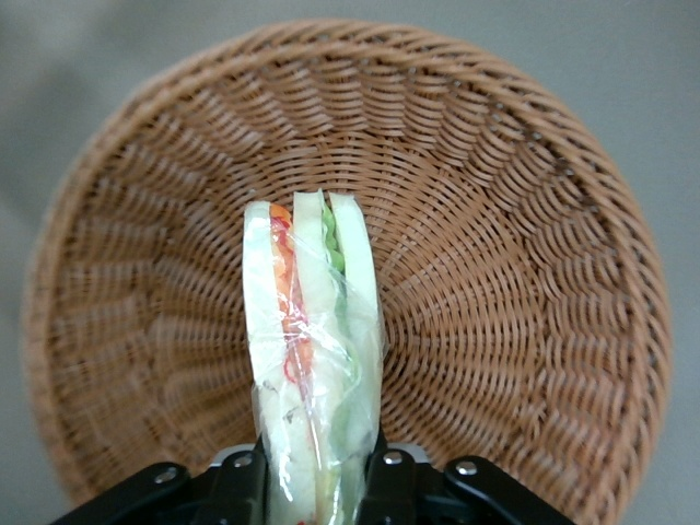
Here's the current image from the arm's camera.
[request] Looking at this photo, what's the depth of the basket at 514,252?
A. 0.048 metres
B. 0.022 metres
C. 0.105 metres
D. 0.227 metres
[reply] D
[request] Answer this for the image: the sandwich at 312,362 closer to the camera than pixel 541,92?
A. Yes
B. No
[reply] A
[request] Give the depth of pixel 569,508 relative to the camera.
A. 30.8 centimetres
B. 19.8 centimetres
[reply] B
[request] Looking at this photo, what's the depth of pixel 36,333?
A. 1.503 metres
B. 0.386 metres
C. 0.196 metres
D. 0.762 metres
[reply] C
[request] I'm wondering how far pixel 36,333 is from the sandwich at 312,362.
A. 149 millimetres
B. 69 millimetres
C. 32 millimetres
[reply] A
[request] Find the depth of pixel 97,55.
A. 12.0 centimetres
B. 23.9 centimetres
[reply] B
